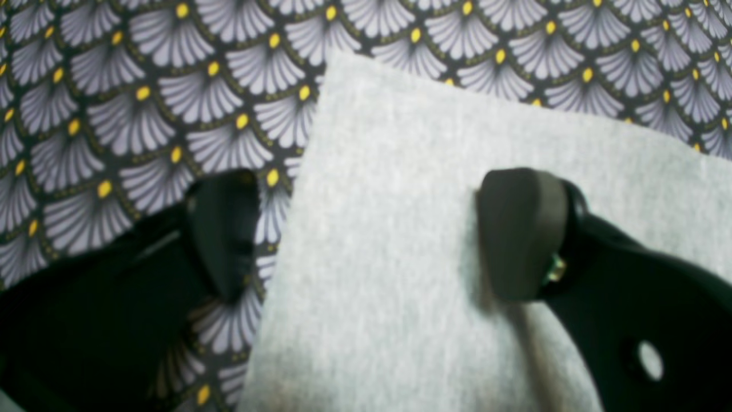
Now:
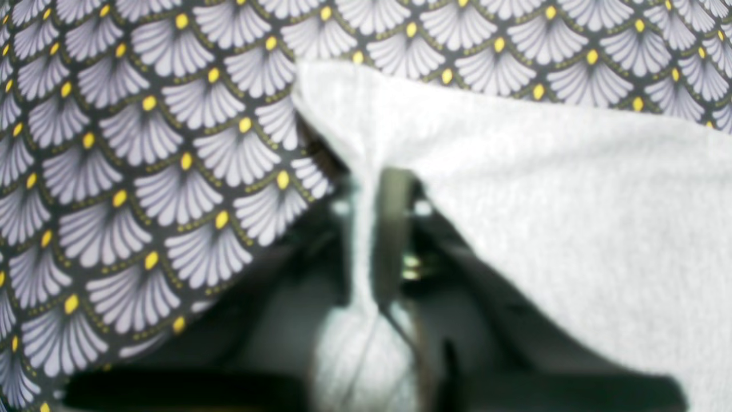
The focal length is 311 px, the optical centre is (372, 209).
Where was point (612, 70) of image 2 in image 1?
[605, 90]
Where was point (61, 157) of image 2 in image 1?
[45, 143]
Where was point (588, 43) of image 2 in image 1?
[584, 61]
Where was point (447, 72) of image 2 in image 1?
[449, 81]
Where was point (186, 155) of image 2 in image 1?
[177, 149]
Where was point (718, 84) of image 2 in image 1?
[709, 106]
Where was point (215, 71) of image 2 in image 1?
[215, 64]
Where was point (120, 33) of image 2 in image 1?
[117, 20]
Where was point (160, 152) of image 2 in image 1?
[149, 143]
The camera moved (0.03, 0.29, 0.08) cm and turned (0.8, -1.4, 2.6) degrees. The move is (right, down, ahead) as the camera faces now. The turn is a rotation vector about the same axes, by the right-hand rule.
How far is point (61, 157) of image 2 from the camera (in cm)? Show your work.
Match in image 1: (45, 143)
Lens distortion: small
Corrected for the turn = (45, 143) rotated by (-0.8, 1.4, -2.6) degrees = (59, 163)
Parallax in y = 163 − 157 = 6 px, too small to triangulate
Depth by eye ≈ 11.9 cm
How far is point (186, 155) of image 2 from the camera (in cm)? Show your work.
Match in image 1: (177, 149)
Lens distortion: small
Corrected for the turn = (177, 149) rotated by (-0.8, 1.4, -2.6) degrees = (186, 163)
Parallax in y = 163 − 155 = 8 px, too small to triangulate
Depth by eye ≈ 11.9 cm
